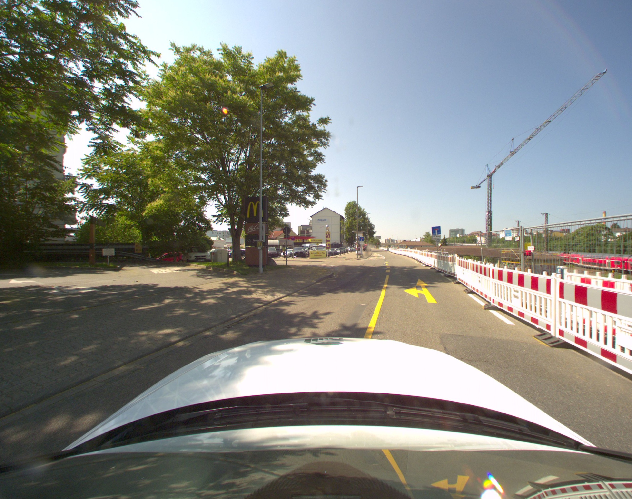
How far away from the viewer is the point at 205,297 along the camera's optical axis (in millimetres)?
7185

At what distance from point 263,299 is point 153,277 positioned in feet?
24.3

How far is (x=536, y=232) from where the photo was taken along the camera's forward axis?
17.6 ft

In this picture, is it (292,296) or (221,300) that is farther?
(292,296)

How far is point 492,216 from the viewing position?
75.9 meters

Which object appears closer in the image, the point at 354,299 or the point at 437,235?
the point at 354,299

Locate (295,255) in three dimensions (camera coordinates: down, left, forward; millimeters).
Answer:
(1116, 3755, 35324)

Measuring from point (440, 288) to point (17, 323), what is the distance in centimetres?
1109

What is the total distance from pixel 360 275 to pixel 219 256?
16.1 m

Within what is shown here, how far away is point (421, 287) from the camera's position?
8.91m

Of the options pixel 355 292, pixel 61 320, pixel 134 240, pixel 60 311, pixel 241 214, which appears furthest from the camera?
pixel 134 240

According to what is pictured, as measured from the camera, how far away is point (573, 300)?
3.47 metres

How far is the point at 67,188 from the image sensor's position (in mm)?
15743

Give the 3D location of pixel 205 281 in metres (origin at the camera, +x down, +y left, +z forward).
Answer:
(1.39, 4.82, 9.90)

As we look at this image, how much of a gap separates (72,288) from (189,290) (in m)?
4.35

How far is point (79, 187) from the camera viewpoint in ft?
63.3

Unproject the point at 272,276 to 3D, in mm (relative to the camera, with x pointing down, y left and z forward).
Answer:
(1392, 2353, 11635)

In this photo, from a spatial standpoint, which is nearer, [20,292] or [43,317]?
[43,317]

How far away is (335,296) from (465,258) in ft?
16.4

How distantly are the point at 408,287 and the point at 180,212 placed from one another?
18468mm

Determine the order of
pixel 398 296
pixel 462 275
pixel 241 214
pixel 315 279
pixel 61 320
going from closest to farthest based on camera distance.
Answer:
pixel 61 320 → pixel 398 296 → pixel 462 275 → pixel 315 279 → pixel 241 214

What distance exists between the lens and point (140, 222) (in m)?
22.0

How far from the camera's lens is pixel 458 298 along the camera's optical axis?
22.9ft
